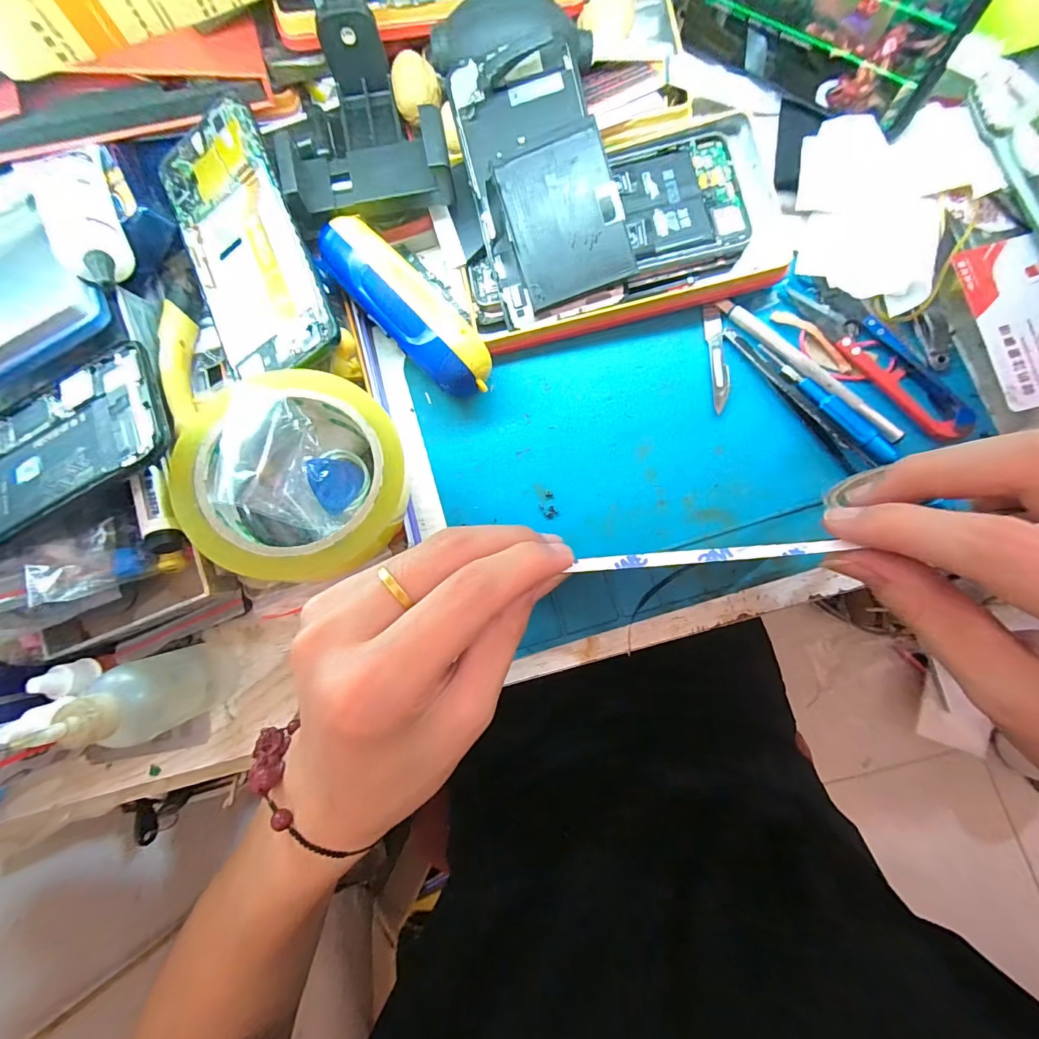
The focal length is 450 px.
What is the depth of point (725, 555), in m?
0.17
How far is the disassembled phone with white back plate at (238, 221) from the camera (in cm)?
24.3
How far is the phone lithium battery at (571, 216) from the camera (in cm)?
24.4
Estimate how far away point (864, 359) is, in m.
0.24
